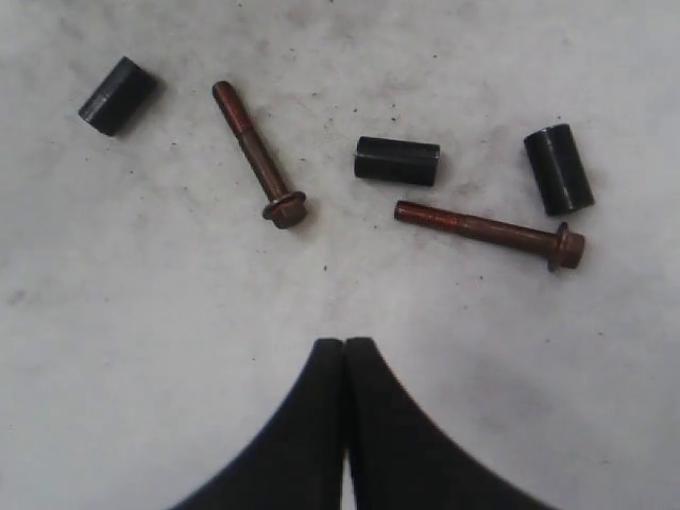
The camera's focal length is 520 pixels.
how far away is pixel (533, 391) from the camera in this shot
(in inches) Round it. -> 8
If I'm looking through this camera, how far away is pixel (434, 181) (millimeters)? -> 215
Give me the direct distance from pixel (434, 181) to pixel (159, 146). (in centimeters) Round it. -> 13
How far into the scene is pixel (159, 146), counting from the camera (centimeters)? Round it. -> 25
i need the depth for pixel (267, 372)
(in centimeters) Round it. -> 23
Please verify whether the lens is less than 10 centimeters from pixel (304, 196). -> No.
